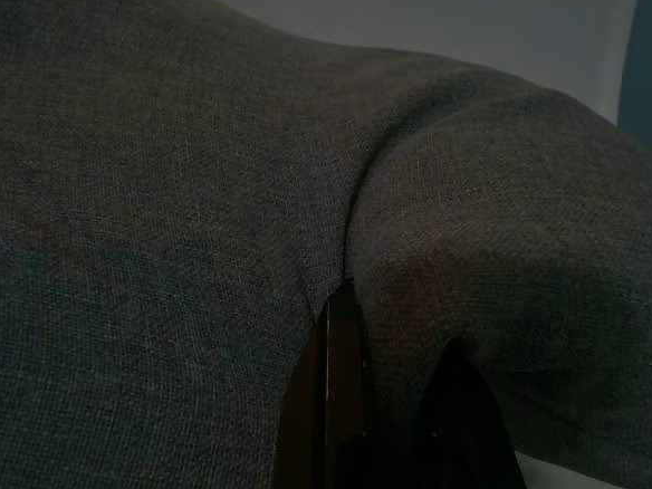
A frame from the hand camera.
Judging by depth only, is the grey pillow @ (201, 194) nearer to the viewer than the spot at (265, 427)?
No
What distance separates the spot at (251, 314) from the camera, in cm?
9.9 cm
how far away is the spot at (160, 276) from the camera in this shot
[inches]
3.9 in
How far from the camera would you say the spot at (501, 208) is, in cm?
7.8 cm
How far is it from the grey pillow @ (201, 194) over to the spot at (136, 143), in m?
0.023 m
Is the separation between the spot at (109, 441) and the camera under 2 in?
No
